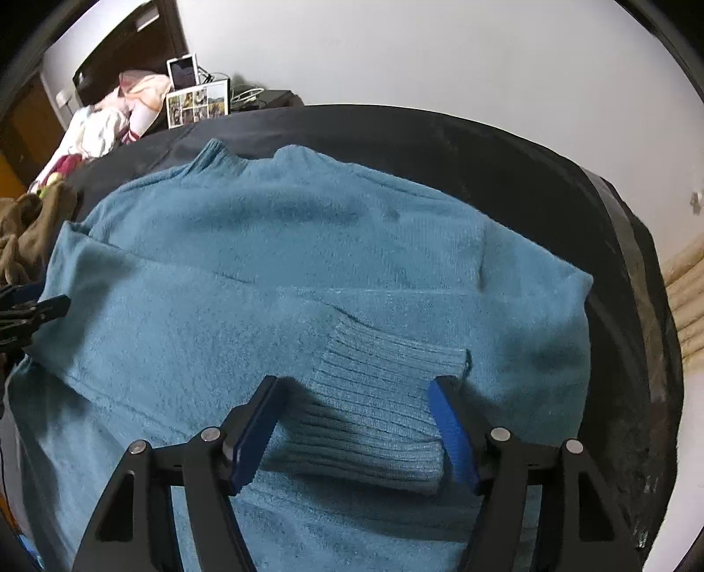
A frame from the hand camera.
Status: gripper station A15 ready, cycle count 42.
1. Taking depth into account, what's the distance between the dark bed cover at pixel (440, 132) and pixel (318, 324)?
224 mm
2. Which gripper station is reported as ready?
Gripper station A15 is reported as ready.
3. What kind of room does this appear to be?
It looks like a bedroom or similar indoor room with pale walls.
4. Work out how far pixel (308, 509) is from the camera's viewpoint.
89 mm
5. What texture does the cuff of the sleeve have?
Ribbed knit lines
6. does the dark bed cover at pixel (440, 132) sit closer to the lens than pixel (221, 366) does
no
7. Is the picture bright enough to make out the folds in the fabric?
Yes, the lighting is good enough to see the folds clearly.
